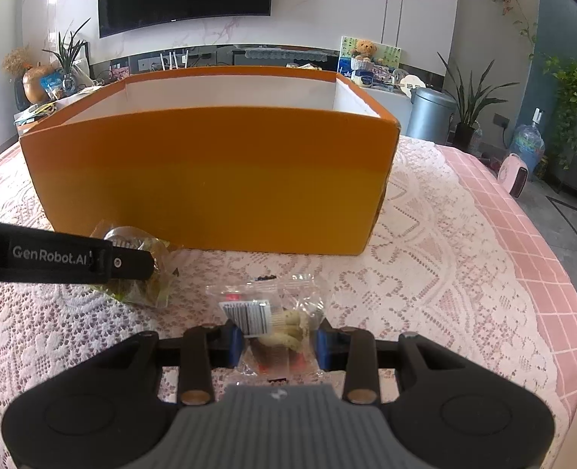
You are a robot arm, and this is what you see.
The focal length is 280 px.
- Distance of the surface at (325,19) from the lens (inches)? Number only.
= 53.3
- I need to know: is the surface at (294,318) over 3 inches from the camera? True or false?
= true
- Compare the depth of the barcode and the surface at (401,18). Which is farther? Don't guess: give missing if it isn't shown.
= surface at (401,18)
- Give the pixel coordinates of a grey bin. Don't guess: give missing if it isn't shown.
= (432,110)
